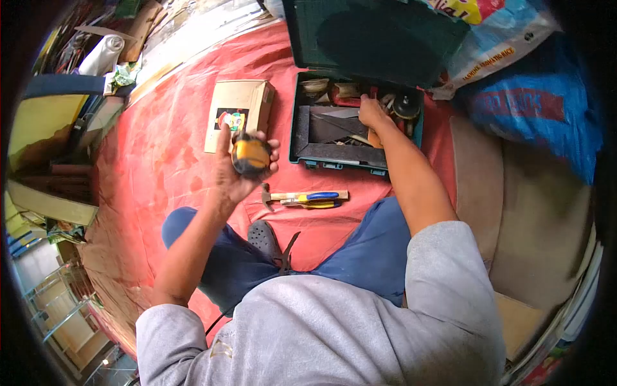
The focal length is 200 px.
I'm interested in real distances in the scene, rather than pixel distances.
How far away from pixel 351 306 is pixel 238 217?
605mm

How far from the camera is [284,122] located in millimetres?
643

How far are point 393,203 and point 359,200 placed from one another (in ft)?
0.888

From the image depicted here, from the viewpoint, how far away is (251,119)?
0.583 meters

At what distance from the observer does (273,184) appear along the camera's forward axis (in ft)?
2.309

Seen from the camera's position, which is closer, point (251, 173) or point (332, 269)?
point (251, 173)

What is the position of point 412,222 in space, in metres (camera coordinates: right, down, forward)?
(0.159, 0.041, 0.268)

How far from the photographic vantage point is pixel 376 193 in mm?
644

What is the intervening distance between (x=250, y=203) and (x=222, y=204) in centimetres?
37.4

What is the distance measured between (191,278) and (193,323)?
96mm

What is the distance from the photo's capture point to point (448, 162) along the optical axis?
1.911ft

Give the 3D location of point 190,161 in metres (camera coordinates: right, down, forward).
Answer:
(-0.499, -0.144, 0.725)

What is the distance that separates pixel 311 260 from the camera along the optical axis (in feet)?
2.440

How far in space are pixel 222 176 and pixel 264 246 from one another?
438 mm

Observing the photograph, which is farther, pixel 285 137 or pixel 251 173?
pixel 285 137

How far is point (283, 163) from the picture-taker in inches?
26.42

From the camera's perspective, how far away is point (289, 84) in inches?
24.04

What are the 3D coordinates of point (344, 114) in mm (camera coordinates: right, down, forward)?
(117, -256, 578)

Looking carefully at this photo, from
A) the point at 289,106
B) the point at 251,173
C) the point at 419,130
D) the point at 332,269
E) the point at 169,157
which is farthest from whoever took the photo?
the point at 169,157

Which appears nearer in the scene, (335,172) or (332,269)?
(332,269)

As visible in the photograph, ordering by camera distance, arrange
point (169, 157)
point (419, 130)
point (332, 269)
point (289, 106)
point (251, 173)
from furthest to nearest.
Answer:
point (169, 157)
point (289, 106)
point (419, 130)
point (332, 269)
point (251, 173)

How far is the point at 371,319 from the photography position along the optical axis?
0.208m

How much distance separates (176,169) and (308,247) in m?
0.663
